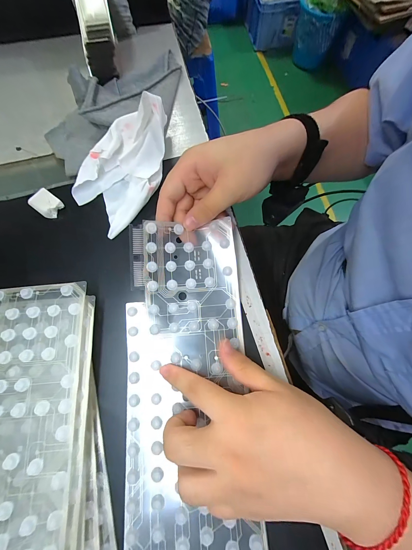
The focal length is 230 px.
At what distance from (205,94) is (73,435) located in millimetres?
1399

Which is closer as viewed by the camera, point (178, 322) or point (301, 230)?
point (178, 322)

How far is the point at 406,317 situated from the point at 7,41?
0.65 metres

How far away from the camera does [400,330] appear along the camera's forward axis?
215mm

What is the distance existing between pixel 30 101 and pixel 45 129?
0.194ft

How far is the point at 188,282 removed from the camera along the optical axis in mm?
234

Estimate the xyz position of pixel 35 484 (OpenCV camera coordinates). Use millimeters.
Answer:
(-131, 160, 177)

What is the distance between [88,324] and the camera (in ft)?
0.71

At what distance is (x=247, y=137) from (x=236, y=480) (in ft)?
0.89

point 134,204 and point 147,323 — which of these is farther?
point 134,204

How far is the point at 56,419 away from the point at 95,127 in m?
0.32

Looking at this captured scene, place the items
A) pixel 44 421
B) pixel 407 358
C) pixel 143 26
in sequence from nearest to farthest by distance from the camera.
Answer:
pixel 44 421 → pixel 407 358 → pixel 143 26

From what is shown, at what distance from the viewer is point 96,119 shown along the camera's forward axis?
0.28 metres

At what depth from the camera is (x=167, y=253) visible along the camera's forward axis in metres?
0.23

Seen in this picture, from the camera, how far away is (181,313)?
0.23 meters

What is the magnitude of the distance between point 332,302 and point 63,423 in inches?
12.80

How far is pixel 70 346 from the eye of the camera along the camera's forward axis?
0.670 feet

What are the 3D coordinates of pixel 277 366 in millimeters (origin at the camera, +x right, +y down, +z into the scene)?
(68, 87, 220)

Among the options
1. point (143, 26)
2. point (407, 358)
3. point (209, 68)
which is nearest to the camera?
point (407, 358)

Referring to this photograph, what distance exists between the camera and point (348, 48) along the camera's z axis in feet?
5.40

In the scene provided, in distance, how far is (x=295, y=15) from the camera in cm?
182.4

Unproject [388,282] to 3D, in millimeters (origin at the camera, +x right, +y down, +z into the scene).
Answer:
(173, 7, 220)

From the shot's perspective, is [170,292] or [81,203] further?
[81,203]
